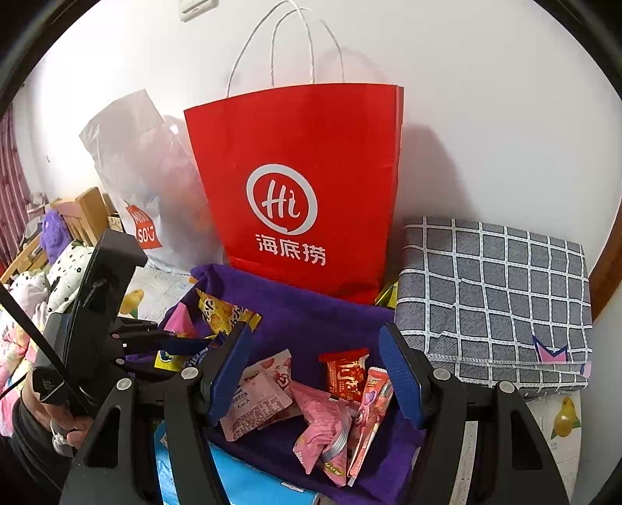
Between the spot at <241, 185> and the spot at <439, 181>, the more distant from the lens is the spot at <439, 181>.
Comparing the spot at <231, 372> and the spot at <261, 400>, the more distant object is the spot at <261, 400>.
The direct distance between the spot at <131, 295> and the spot at <241, 185> works out to three hundred twenty-four millimetres.
The nearer to the camera, of the spot at <439, 192> and the spot at <309, 180>, is the spot at <309, 180>.
The spot at <131, 295> is at a depth of three hundred fifty-three millimetres.
